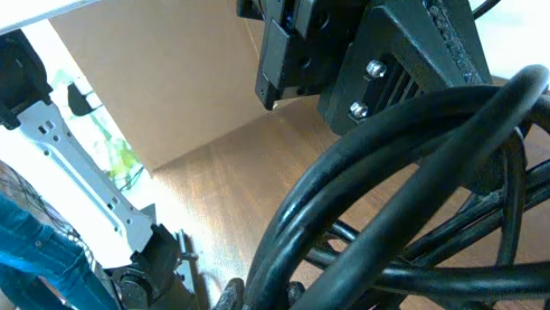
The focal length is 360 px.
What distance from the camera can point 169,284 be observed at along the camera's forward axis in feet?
1.54

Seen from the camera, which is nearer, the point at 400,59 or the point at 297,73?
the point at 400,59

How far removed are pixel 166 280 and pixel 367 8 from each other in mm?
419

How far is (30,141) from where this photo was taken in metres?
0.34

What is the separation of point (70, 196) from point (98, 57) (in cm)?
58.8

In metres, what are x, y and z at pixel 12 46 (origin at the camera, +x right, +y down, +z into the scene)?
(-0.244, -0.101, 0.337)

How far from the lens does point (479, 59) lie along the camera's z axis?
0.14 metres

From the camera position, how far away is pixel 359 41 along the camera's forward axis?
149mm

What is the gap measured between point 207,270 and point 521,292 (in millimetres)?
589

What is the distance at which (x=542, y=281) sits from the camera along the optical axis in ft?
0.22

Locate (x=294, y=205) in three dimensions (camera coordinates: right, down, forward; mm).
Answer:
(4, 11, 81)

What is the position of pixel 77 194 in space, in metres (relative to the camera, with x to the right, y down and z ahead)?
(-0.205, 0.041, 0.374)

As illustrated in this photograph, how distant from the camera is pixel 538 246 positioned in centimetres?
44.5

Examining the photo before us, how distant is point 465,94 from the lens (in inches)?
2.98

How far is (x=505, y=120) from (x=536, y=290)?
0.107 feet

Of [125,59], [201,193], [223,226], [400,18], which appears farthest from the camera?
[125,59]

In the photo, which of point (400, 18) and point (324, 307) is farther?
point (400, 18)

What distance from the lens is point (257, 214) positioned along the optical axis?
0.69m

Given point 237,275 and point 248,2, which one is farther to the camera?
point 237,275

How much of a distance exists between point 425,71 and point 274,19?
62mm

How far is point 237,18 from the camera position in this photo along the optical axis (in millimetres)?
918

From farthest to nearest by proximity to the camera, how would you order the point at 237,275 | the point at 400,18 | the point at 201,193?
the point at 201,193, the point at 237,275, the point at 400,18

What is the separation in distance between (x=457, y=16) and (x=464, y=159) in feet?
0.35
